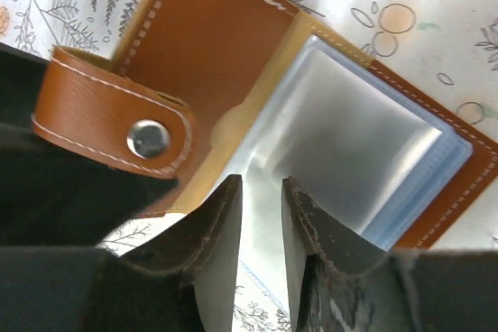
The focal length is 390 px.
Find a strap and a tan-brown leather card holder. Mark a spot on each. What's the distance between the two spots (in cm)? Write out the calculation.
Strap: pixel (104, 117), depth ≈ 9.9 cm
Tan-brown leather card holder: pixel (191, 74), depth ≈ 12.3 cm
Difference across the image ≈ 2.3 cm
Depth difference = 12.3 - 9.9 = 2.4 cm
Distance = √(difference across the image² + depth difference²) = √(2.3² + 2.4²) = 3.3 cm
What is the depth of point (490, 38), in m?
0.131
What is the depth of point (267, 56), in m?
0.129
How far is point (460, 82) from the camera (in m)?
0.135
